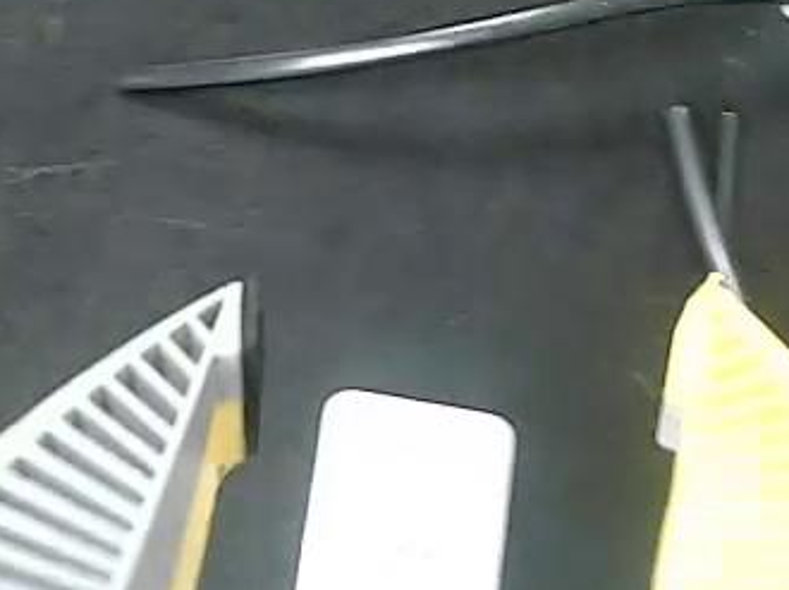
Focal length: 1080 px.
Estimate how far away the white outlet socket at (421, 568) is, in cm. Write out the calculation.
Actual size ≈ 3.0 cm
Endpoints: (300, 554), (499, 578)
Size in the image = √((499 − 300)² + (578 − 554)²) = 200 px
Depth = focal length × actual size ÷ size in the image = 1080 × 3.0 ÷ 200 = 16.2 cm
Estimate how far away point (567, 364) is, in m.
0.192
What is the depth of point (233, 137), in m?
0.203
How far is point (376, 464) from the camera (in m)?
0.169
